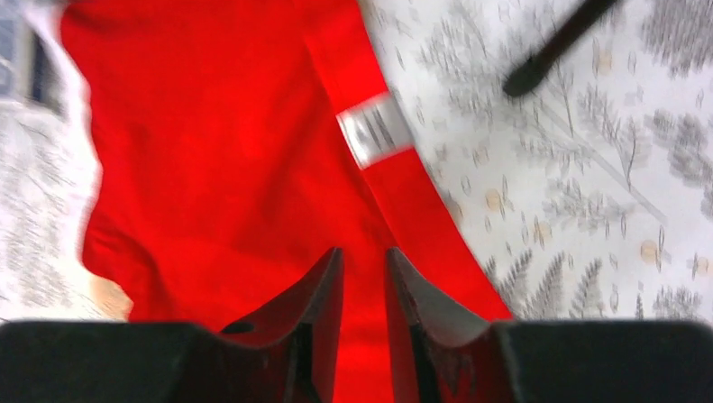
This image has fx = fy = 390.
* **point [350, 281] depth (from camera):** 23 centimetres
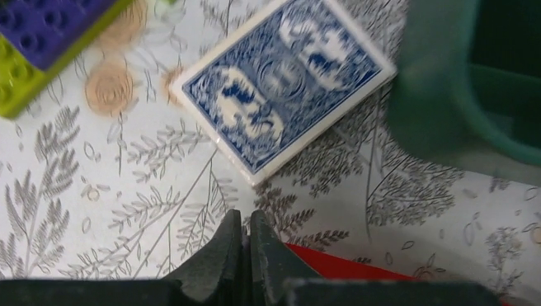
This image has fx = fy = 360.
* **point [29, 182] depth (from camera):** 18 centimetres
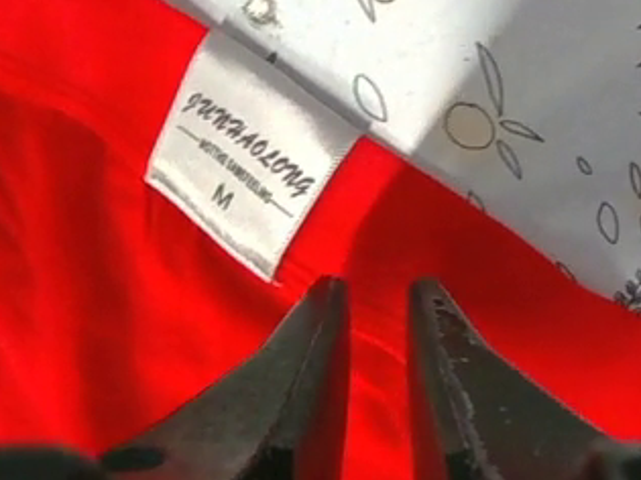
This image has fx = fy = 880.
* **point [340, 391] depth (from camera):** 13 centimetres
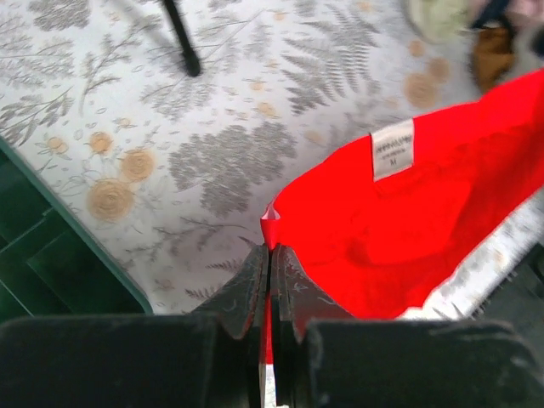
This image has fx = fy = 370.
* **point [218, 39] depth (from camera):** 39 centimetres
